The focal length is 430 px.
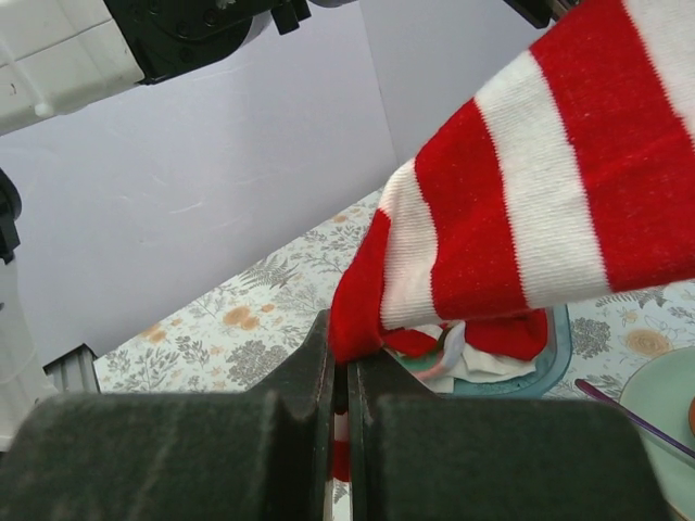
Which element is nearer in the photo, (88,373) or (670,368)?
(670,368)

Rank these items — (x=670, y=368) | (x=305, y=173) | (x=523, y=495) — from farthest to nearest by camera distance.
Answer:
(x=305, y=173) > (x=670, y=368) > (x=523, y=495)

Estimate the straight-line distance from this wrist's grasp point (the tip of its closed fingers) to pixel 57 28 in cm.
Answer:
18.7

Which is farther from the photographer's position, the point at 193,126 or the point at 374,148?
the point at 374,148

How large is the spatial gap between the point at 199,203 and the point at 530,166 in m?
0.750

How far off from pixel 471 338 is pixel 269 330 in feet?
1.010

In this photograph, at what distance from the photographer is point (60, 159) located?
630 mm

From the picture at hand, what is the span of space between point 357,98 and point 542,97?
0.856 meters

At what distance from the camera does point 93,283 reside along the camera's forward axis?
714 mm

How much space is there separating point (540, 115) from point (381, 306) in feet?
0.182

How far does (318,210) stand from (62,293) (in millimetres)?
493

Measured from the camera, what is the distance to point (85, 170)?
653 mm

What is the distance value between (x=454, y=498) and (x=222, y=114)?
31.45 inches

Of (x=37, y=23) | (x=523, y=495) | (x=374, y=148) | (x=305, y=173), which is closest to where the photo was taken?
(x=523, y=495)

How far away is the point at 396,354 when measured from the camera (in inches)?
18.16

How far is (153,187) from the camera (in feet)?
2.352

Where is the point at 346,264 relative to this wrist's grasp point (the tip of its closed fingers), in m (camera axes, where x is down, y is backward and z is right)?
(-0.021, -0.586, 0.000)

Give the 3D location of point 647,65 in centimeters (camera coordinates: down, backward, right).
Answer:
(-3.8, -8.0, 5.7)

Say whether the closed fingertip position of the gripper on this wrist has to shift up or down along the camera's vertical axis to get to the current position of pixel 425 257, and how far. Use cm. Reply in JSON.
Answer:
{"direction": "up", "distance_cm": 2.1}

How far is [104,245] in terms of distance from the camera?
704 mm

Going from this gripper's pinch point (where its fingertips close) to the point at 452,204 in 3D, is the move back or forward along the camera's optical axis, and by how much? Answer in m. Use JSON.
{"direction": "back", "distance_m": 0.047}

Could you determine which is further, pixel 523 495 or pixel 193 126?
pixel 193 126

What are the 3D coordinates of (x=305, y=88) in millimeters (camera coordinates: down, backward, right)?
(-339, -815, -81)

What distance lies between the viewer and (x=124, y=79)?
0.202 meters

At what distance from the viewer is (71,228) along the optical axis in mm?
669

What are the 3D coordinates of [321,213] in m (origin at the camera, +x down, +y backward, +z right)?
(-0.113, -0.927, -0.056)

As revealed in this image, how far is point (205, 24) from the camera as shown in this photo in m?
0.184
